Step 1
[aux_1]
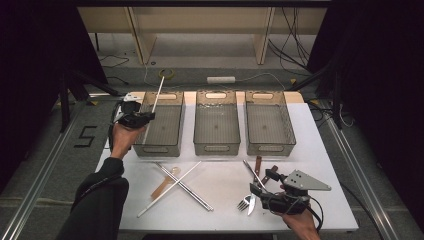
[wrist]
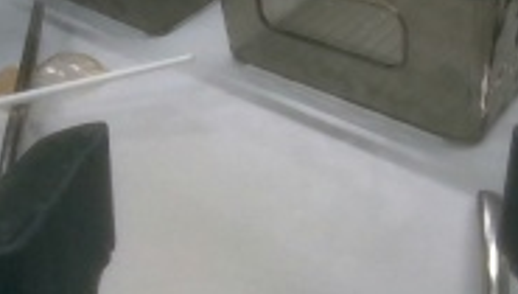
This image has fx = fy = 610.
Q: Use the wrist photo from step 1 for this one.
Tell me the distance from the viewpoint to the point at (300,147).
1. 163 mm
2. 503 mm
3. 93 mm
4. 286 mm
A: 4.
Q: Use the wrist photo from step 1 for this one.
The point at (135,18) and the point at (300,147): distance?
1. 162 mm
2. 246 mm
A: 1.
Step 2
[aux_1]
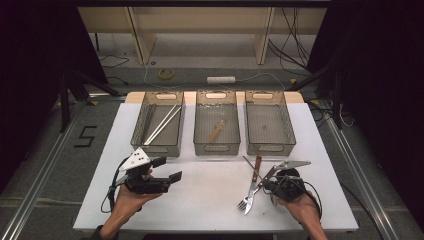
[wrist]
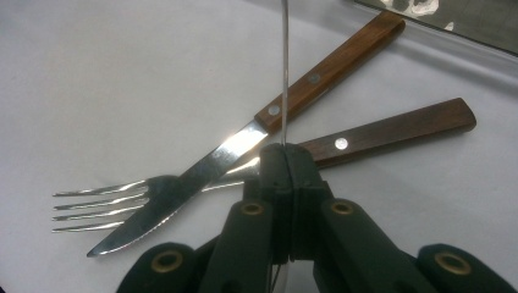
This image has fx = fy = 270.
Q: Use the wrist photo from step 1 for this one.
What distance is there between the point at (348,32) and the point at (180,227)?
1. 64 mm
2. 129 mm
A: 2.
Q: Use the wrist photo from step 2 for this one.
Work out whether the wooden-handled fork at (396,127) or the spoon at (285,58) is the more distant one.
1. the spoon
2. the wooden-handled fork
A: 1.
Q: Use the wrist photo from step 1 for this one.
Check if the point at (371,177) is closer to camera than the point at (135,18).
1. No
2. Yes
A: 2.
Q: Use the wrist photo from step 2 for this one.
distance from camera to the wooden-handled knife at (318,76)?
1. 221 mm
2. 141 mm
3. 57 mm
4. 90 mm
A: 2.
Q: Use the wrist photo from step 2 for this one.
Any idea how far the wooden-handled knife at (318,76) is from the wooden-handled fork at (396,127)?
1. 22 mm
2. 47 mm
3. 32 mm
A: 2.
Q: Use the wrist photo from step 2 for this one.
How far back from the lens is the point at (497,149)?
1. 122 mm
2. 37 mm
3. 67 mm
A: 1.
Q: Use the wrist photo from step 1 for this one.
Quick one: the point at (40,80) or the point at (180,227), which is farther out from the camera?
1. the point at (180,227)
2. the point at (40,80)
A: 2.
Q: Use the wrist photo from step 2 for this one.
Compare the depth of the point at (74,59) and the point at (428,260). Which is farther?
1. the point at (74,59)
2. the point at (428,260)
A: 1.
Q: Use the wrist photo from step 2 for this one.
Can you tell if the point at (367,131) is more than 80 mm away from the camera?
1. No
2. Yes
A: 2.
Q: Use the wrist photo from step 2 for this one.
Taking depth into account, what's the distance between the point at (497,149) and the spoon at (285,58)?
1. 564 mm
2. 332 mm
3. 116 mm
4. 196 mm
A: 3.
